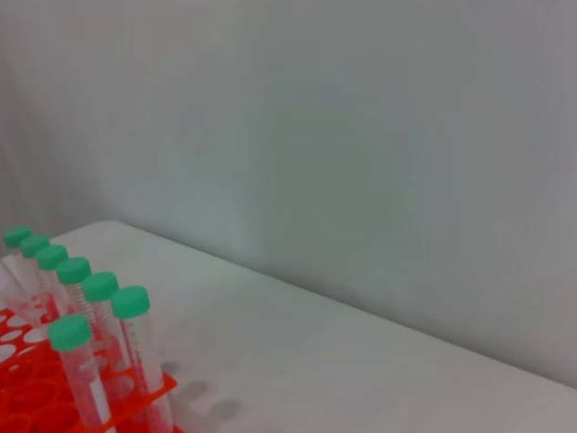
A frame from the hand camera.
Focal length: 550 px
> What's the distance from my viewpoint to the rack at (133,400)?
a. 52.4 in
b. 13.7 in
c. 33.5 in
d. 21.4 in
b.
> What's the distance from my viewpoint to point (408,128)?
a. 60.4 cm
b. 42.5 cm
b.
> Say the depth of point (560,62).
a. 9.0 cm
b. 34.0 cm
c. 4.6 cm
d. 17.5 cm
b.
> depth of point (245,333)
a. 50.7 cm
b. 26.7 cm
a.
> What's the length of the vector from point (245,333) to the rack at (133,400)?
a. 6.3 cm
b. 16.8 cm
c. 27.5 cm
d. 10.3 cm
b.
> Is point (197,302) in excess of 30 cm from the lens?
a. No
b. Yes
b.
